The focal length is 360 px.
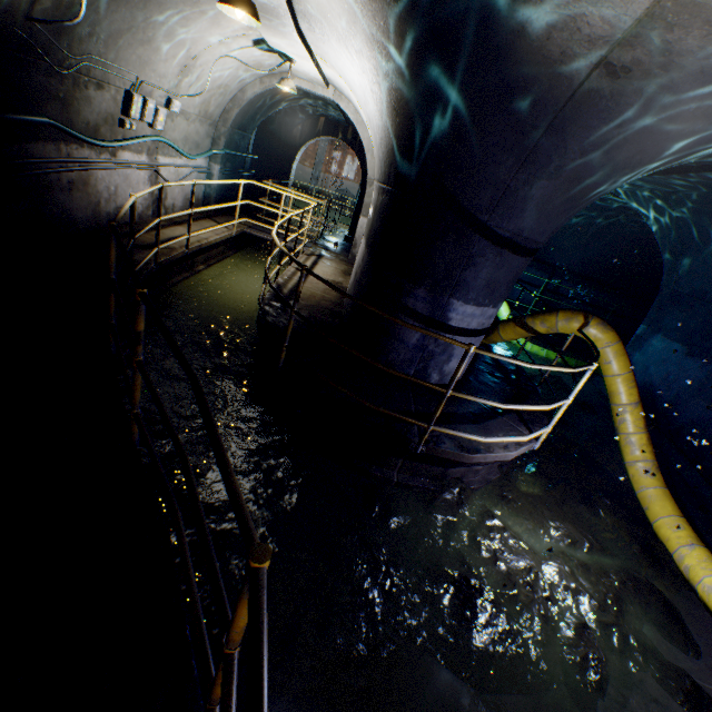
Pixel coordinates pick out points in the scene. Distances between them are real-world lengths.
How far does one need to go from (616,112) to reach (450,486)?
4.04 metres

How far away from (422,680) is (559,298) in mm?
13109

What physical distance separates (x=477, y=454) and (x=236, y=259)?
28.2 ft

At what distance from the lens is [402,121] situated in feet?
13.0

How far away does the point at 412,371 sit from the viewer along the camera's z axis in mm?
5035

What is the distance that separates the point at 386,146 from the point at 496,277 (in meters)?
2.15

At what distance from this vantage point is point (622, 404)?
18.3 feet

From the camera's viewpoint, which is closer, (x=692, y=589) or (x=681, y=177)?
(x=692, y=589)

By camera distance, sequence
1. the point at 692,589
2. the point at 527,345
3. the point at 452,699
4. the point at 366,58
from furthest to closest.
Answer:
the point at 527,345 → the point at 692,589 → the point at 366,58 → the point at 452,699

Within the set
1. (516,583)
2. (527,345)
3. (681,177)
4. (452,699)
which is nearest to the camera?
(452,699)

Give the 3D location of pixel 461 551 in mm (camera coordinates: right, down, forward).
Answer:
(1140, 2118, 3861)

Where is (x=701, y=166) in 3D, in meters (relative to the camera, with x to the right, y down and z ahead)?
(4.90, -2.69, 5.05)

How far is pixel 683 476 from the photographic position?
631cm

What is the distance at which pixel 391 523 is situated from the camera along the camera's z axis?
386cm

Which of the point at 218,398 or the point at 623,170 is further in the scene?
the point at 218,398

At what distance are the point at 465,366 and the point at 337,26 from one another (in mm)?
4574

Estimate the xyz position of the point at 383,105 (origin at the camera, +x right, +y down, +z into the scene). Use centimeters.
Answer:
(32, -292, 414)

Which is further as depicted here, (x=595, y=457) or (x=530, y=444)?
(x=595, y=457)

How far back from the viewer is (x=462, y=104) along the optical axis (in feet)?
10.9

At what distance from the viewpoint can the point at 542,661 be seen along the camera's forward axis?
316 centimetres

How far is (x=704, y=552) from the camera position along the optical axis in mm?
4340

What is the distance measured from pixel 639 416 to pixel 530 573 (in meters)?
3.47

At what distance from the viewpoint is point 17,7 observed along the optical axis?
11.4 ft
